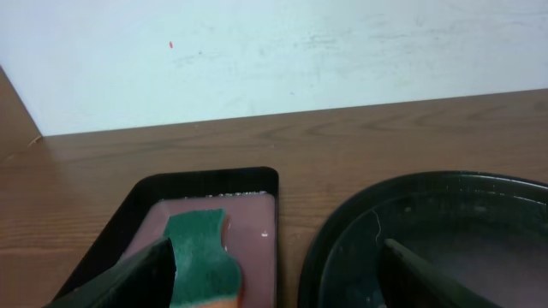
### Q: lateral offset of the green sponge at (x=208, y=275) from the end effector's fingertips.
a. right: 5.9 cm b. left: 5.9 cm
b

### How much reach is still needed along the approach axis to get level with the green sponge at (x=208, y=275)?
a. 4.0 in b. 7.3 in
a

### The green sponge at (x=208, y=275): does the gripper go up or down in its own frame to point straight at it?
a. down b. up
a

